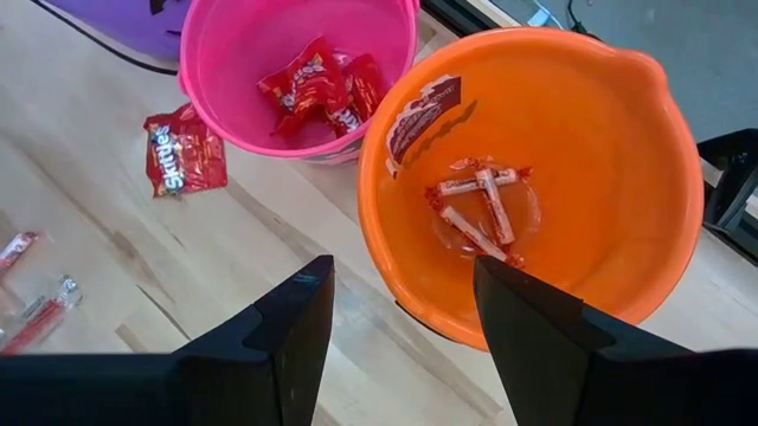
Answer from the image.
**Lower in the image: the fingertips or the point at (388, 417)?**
the point at (388, 417)

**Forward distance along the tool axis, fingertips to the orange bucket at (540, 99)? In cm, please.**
14.9 cm

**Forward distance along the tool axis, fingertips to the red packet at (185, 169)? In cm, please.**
24.1 cm

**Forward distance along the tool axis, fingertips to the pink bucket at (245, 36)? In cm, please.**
21.6 cm

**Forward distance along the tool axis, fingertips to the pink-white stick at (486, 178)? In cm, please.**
19.5 cm

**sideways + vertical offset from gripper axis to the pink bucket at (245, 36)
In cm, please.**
left: 10.9 cm; up: 7.7 cm

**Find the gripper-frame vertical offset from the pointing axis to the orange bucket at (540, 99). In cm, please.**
up: 3.7 cm

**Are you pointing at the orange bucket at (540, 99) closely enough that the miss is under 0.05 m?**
no

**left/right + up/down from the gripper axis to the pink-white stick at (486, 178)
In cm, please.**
right: 7.3 cm; down: 2.6 cm

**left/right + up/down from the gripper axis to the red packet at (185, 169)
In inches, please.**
left: 7.2 in; down: 1.2 in

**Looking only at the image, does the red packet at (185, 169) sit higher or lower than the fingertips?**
higher

